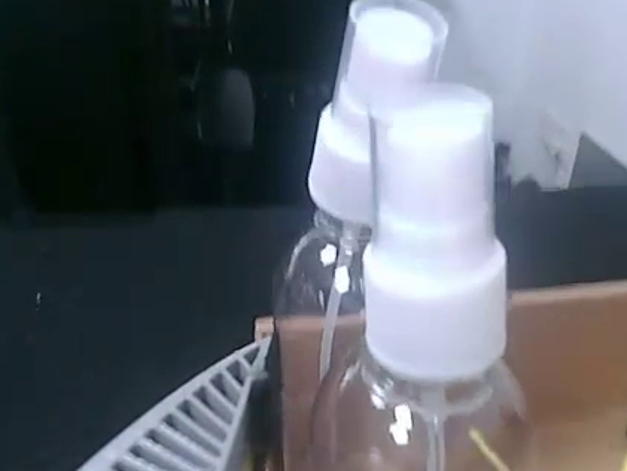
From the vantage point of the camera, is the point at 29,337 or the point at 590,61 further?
the point at 590,61

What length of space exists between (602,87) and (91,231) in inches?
47.05

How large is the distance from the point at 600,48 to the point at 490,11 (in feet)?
1.34

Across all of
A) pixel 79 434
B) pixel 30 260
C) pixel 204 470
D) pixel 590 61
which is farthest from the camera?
pixel 590 61

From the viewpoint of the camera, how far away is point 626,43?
1.21 metres

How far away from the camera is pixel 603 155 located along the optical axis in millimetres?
1320

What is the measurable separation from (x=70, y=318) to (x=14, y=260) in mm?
62

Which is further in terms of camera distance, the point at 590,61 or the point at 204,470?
the point at 590,61

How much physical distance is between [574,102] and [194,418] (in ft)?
4.83

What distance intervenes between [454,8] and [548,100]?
1.164ft

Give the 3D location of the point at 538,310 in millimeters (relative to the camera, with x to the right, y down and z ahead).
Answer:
(76, 26, 227)

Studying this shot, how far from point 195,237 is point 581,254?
203mm

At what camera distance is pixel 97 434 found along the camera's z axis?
25.0 centimetres

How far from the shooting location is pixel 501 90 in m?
1.71

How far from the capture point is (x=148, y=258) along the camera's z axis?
347 mm

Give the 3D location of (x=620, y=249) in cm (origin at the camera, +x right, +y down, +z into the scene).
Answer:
(16.1, 0.7, 34.7)

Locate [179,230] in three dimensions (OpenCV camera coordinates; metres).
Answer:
(-0.072, -0.003, 0.369)

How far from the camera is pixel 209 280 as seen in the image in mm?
330

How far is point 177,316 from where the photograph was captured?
0.31 m

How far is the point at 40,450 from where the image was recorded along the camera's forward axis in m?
0.24

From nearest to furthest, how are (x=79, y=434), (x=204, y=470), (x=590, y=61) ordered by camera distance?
(x=204, y=470)
(x=79, y=434)
(x=590, y=61)

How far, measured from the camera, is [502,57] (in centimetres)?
166.8

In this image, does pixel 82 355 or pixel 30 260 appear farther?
pixel 30 260
